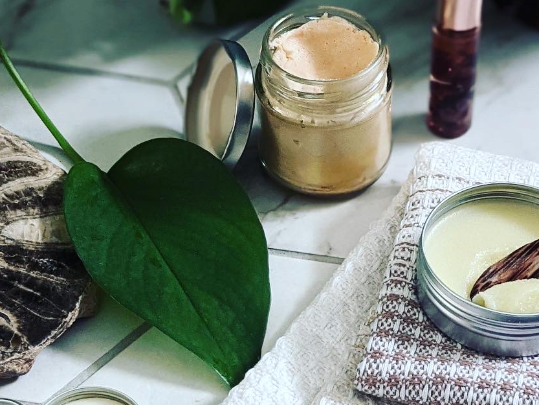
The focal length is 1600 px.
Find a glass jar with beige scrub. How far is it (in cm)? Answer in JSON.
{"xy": [323, 101], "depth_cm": 66.7}
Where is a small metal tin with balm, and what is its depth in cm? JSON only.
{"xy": [493, 321], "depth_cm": 60.0}
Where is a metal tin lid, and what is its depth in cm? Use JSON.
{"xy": [221, 101], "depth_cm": 71.0}
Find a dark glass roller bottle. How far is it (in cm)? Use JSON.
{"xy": [455, 42], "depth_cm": 71.0}
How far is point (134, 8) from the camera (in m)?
0.809
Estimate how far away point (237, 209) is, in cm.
65.6
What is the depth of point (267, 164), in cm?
71.3
